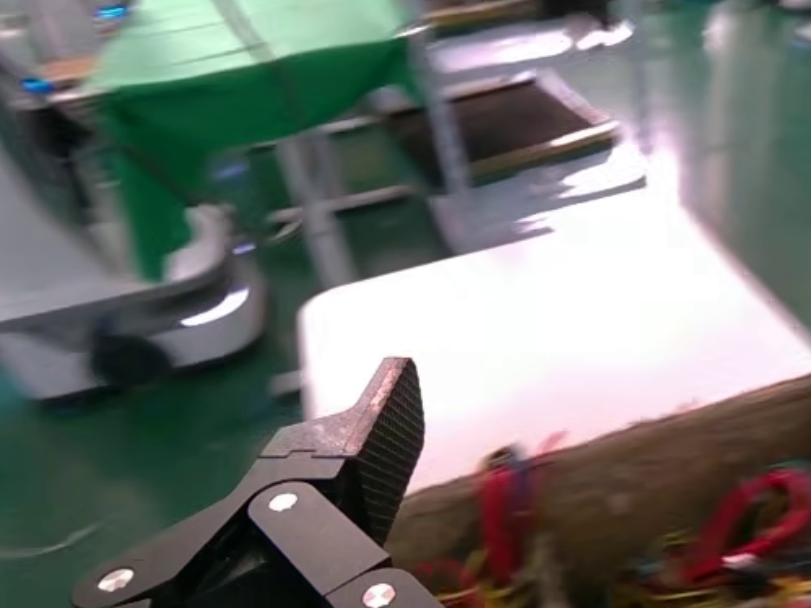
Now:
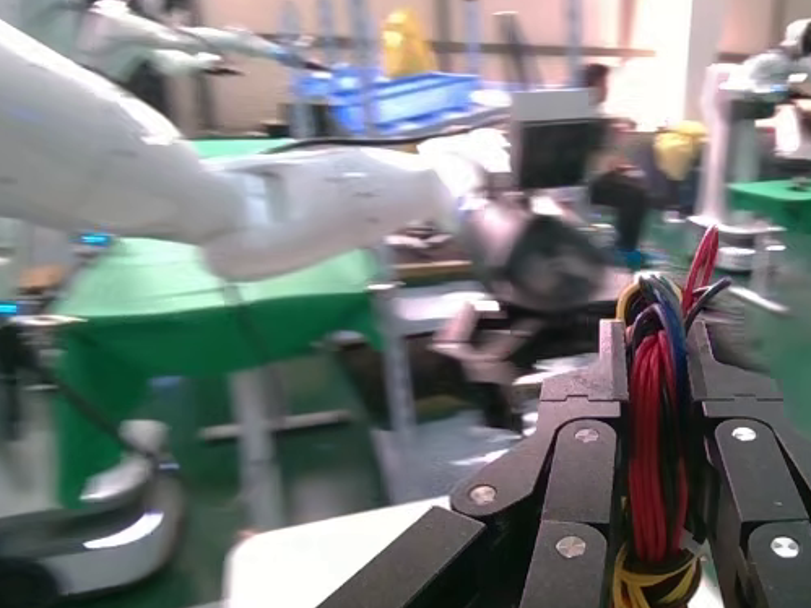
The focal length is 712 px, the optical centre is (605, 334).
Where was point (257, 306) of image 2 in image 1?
[290, 62]
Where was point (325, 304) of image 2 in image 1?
[359, 56]
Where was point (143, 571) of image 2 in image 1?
[241, 343]
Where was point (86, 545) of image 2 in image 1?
[184, 322]
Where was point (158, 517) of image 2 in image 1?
[243, 294]
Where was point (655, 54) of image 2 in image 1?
out of view
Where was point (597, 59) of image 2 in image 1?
out of view
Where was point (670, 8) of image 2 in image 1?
out of view
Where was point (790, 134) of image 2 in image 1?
out of view
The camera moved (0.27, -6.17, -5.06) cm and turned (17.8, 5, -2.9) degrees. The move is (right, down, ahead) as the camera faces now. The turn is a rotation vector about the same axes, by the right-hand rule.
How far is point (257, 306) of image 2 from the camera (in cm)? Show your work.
In image 1: (290, 62)
Lens distortion: small
With the camera's turn undone = (290, 62) rotated by (-17.8, -5, 2.9) degrees = (246, 273)
Shift in y = 273 - 306 = -33 px
Pixels from centre = 273 - 334 = -61 px
Depth = (focal length * move down - pixels from centre * move ahead) / shift = (712 * (-6.17) - (-61) * (-5.06)) / (-33) = (-4393.04 - 308.66) / (-33) = -4701.7 / (-33) = 142.5 cm
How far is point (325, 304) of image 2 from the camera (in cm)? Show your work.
In image 1: (359, 56)
Lens distortion: small
With the camera's turn undone = (359, 56) rotated by (-17.8, -5, 2.9) degrees = (316, 272)
Shift in y = 272 - 304 = -32 px
Pixels from centre = 272 - 334 = -62 px
Depth = (focal length * move down - pixels from centre * move ahead) / shift = (712 * (-6.17) - (-62) * (-5.06)) / (-32) = (-4393.04 - 313.72) / (-32) = -4706.76 / (-32) = 147.1 cm
